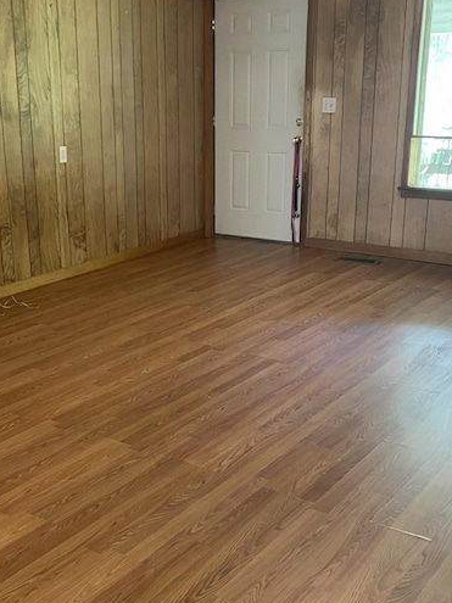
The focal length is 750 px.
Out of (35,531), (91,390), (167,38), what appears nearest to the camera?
(35,531)

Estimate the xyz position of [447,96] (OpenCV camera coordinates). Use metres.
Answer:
(1.63, -1.51, 5.75)

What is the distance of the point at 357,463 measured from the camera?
2.86 meters

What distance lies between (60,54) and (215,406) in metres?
3.14

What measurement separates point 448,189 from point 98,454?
3931mm

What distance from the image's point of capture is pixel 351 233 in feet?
20.7

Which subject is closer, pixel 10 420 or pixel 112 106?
pixel 10 420

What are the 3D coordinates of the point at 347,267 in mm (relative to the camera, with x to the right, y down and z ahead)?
(928, -258, 5855)

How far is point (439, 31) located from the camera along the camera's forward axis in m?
5.69

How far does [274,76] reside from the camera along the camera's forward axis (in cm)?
643

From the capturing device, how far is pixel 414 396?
3487 millimetres

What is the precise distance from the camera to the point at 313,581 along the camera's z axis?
218cm

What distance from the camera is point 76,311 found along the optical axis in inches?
187

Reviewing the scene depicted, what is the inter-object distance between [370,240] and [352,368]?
2622 millimetres

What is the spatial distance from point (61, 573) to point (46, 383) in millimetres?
1525

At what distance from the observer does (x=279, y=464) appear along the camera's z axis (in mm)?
2842

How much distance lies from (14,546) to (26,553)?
0.21 feet

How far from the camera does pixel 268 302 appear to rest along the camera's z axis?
4.92 metres

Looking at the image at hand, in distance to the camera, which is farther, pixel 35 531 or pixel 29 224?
pixel 29 224

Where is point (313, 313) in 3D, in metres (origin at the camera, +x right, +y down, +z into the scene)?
(0.54, 0.08, 4.70)

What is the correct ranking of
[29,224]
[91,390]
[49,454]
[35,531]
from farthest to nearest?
[29,224] > [91,390] > [49,454] > [35,531]

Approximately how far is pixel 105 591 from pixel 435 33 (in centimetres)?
492

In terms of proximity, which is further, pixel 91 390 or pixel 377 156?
pixel 377 156
